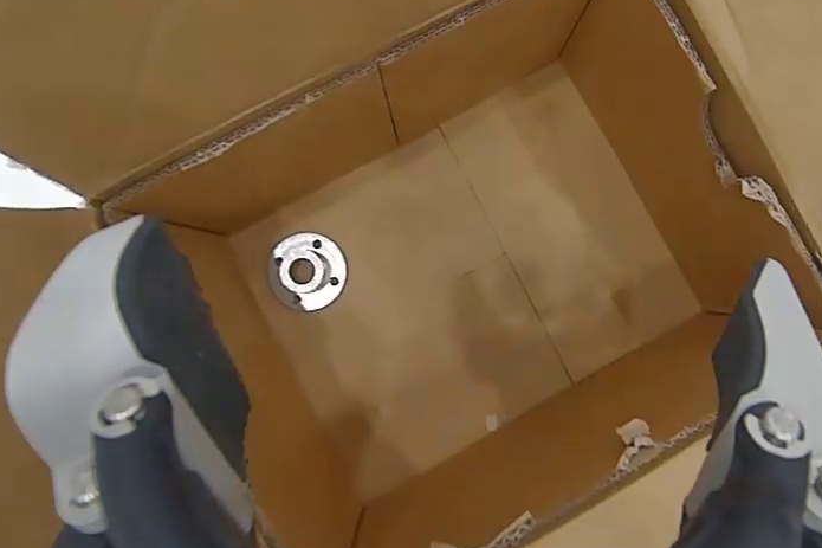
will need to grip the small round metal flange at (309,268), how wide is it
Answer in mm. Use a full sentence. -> To grasp the small round metal flange at (309,268), the gripper must open about 56 millimeters.
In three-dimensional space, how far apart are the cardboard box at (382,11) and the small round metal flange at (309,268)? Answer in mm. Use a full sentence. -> Measured point to point, the cardboard box at (382,11) and the small round metal flange at (309,268) are 218 millimeters apart.
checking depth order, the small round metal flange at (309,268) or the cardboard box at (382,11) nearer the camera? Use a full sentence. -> Checking the small round metal flange at (309,268) against the cardboard box at (382,11), the one with less depth is the cardboard box.
